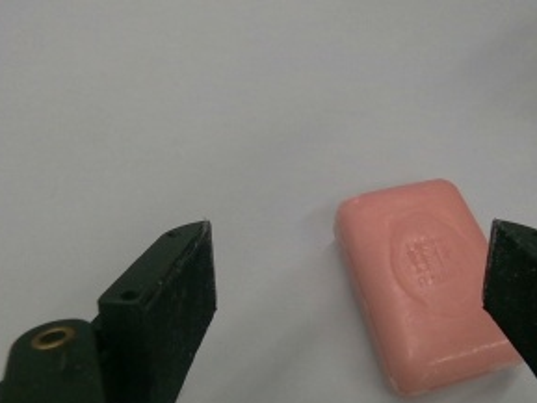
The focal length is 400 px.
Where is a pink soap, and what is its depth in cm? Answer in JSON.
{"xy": [411, 238], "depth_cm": 15.1}
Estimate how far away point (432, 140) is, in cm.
21.6
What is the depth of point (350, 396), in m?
0.147
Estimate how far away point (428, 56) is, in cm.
25.4
